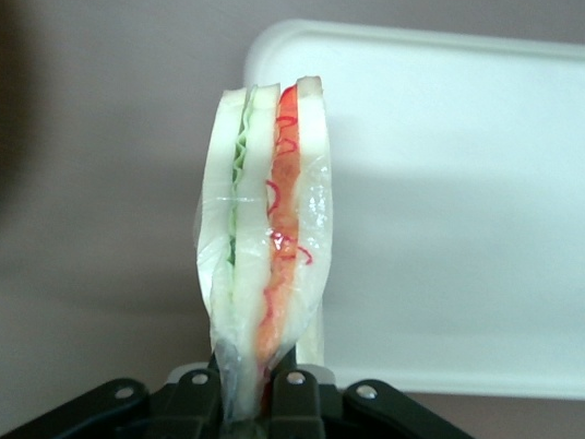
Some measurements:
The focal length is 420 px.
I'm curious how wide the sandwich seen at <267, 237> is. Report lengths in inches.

Something like 1.9 in.

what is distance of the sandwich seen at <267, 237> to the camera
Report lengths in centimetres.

Depth: 14.7 cm.

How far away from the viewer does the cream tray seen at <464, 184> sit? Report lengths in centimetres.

About 30.1 cm from the camera.

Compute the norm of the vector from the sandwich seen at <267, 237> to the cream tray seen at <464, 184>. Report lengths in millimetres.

Best guess: 204 mm.

